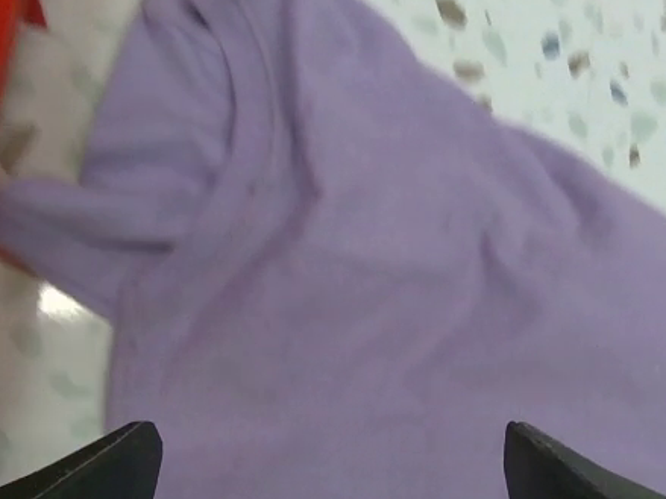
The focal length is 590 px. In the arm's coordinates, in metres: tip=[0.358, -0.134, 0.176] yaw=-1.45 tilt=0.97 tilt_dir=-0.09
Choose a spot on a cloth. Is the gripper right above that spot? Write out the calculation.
Cloth: pixel (349, 275)
Where the gripper would land: (250, 412)
Gap right in the picture ≈ 0.052 m
Gap up in the picture ≈ 0.074 m
Picture right, in the arm's axes = (cos(yaw), sin(yaw)) = (cos(-1.45), sin(-1.45)) = (0.121, -0.993)
Picture up, in the arm's axes = (-sin(yaw), cos(yaw)) = (0.993, 0.121)
Move = gap right × picture right + gap up × picture up = 0.052 × (0.121, -0.993) + 0.074 × (0.993, 0.121) = (0.080, -0.043) m
Target = tip + move = (0.358, -0.134) + (0.080, -0.043) = (0.438, -0.177) m
Distance to move = √(0.080² + (-0.043)²) = 0.091 m
Lined up (within 0.02 m)? 0.091 ≥ 0.02, so no
